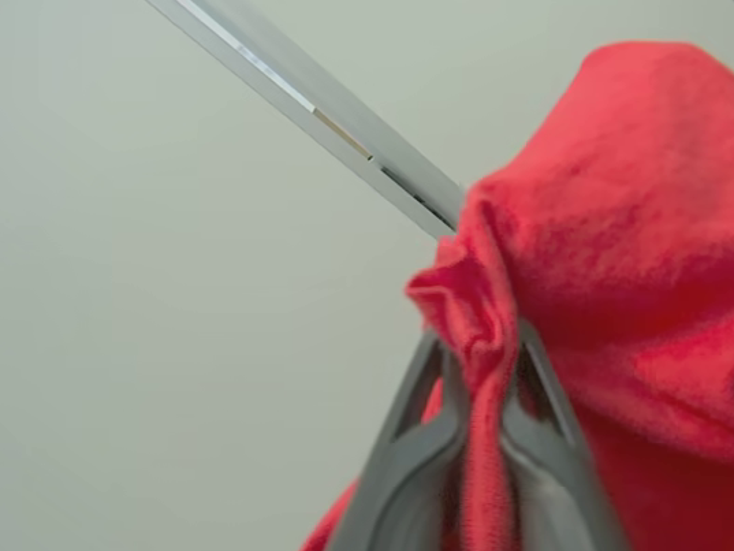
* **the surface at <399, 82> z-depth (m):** 0.816
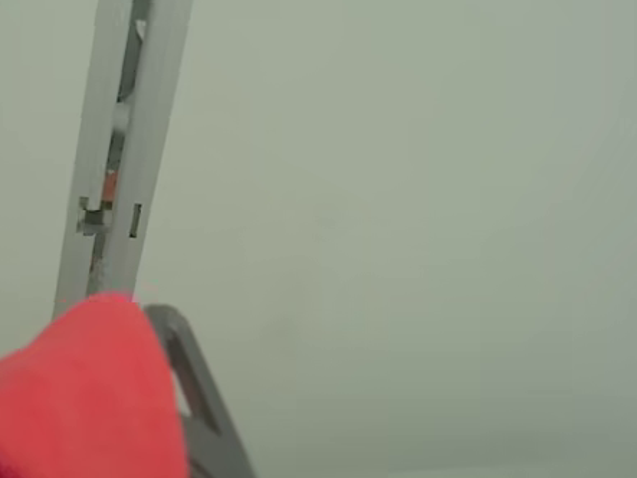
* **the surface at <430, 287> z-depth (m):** 0.896
